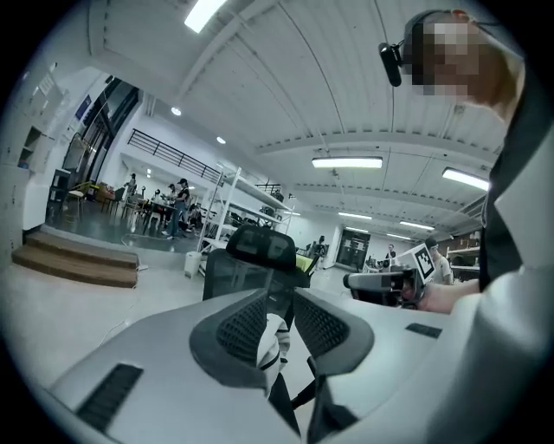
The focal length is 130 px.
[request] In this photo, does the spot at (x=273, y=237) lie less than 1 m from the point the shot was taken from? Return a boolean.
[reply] True
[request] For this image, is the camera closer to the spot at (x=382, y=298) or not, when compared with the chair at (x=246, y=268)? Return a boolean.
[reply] True
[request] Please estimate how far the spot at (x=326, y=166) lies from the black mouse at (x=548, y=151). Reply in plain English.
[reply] The camera can't see the black mouse from here.
